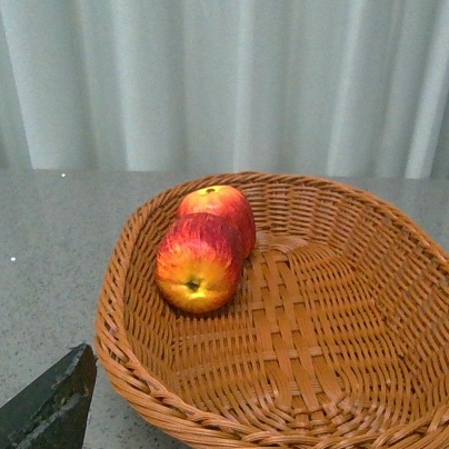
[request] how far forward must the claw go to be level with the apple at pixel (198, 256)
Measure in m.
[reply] I'd say 0.190 m.
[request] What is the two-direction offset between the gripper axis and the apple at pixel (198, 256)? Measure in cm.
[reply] It's 3.4 cm left and 8.4 cm down.
